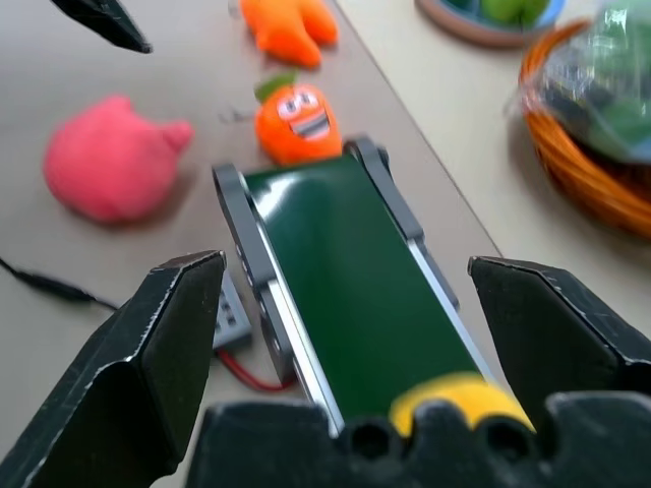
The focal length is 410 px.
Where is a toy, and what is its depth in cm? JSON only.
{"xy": [109, 168], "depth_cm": 27.1}
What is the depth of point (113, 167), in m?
0.271
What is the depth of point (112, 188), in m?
0.268
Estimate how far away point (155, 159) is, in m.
0.285
